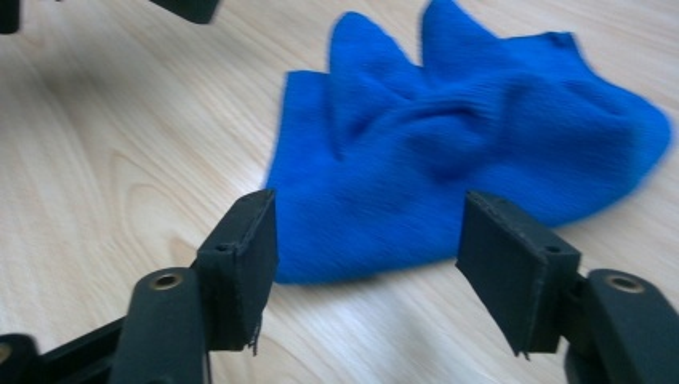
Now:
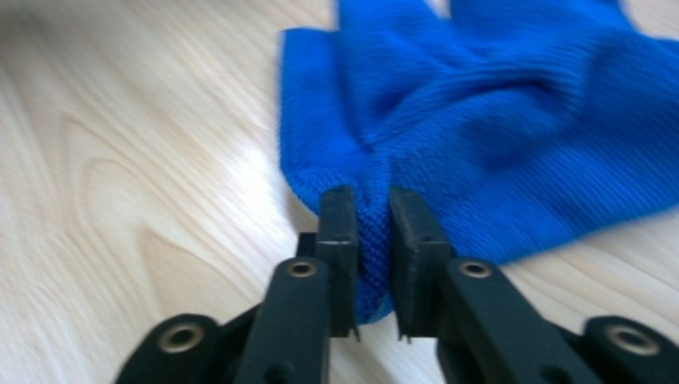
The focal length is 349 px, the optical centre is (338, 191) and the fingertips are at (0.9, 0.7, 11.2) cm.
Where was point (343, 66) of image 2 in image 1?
[329, 100]
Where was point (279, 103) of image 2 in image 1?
[278, 133]
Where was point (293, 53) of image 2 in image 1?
[293, 90]
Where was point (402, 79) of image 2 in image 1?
[371, 109]
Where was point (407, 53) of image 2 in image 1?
[376, 89]
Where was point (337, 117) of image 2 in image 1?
[322, 140]
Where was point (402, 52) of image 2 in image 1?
[372, 88]
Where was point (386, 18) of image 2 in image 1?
[364, 63]
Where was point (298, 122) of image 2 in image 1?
[290, 144]
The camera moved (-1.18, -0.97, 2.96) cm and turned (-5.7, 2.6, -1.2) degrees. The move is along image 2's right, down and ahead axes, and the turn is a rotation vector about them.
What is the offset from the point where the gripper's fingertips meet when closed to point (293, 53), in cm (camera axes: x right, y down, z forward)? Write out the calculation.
In image 1: (293, 90)
Lens distortion: small
Corrected for the turn = (293, 90) rotated by (5.7, -2.6, 1.2) degrees = (278, 49)
Shift in x = 278 − 293 = -15 px
Pixels from centre = 278 − 338 = -60 px
Depth = (focal length × move right − pixels from centre × move ahead) / shift = (349 × (-1.18) − (-60) × 2.96) / (-15) = (-411.82 − (-177.6)) / (-15) = -234.22 / (-15) = 15.6 cm
Right of the camera = (x − centre x) × depth / focal length = (293 − 338) × 15.6 / 349 = -2.0 cm
Down from the camera = (y − centre y) × depth / focal length = (53 − 191) × 15.6 / 349 = -6.2 cm
From the fingertips = (right, down, depth) − fingertips = (-2.0, -6.2, 15.6) − (0.9, 0.7, 11.2) = (-2.9, -6.9, 4.4) cm
Would the fingertips close on that exact spot? no
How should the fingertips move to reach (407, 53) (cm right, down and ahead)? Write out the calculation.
In image 1: (376, 89)
Lens distortion: small
Corrected for the turn = (376, 89) rotated by (5.7, -2.6, 1.2) degrees = (364, 51)
Shift in x = 364 − 407 = -43 px
Pixels from centre = 364 − 338 = 26 px
Depth = (focal length × move right − pixels from centre × move ahead) / shift = (349 × (-1.18) − 26 × 2.96) / (-43) = (-411.82 − 76.96) / (-43) = -488.78 / (-43) = 11.4 cm
Right of the camera = (x − centre x) × depth / focal length = (407 − 338) × 11.4 / 349 = 2.3 cm
Down from the camera = (y − centre y) × depth / focal length = (53 − 191) × 11.4 / 349 = -4.5 cm
From the fingertips = (right, down, depth) − fingertips = (2.3, -4.5, 11.4) − (0.9, 0.7, 11.2) = (1.4, -5.2, 0.2) cm
Would the fingertips close on that exact spot? no
